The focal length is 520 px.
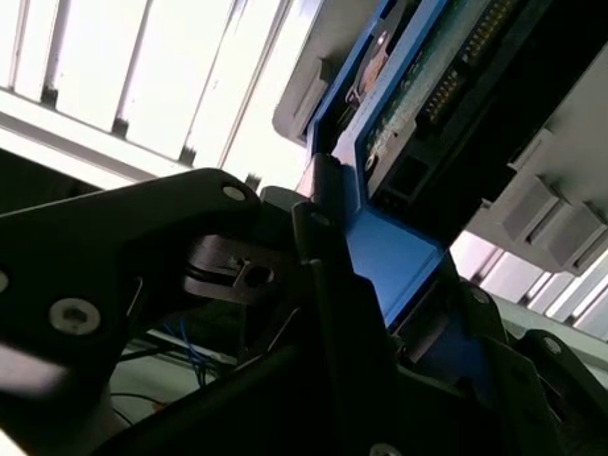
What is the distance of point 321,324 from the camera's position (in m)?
0.082

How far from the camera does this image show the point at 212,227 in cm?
10.4

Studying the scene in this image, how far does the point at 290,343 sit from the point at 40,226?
0.045 meters

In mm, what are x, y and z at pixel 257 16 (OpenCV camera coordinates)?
(-23, -107, 268)

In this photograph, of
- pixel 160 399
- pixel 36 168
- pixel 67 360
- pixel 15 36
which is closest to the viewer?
pixel 67 360

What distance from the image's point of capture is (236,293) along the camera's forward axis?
11.2 centimetres

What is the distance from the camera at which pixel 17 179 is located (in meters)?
1.283

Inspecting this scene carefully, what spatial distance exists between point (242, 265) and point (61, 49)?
0.232 metres

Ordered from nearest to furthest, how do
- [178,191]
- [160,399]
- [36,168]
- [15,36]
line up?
1. [178,191]
2. [15,36]
3. [36,168]
4. [160,399]

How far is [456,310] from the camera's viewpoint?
0.116m

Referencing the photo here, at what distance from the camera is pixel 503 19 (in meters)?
0.111

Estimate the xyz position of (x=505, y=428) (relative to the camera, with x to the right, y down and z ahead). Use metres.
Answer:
(0.031, 0.031, 0.078)

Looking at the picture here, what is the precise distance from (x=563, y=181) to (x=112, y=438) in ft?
0.958

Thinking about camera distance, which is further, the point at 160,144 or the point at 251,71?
the point at 160,144

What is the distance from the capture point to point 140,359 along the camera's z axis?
51.75 inches

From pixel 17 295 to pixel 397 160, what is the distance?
86 millimetres

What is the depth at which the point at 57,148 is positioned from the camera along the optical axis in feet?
1.017

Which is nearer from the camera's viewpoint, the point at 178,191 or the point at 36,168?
the point at 178,191

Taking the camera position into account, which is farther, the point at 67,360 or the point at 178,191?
the point at 178,191

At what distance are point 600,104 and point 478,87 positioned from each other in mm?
199

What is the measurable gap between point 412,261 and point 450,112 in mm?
37

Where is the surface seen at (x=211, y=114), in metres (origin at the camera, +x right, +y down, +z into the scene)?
(-0.051, -0.063, 0.295)

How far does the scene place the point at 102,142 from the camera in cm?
30.7
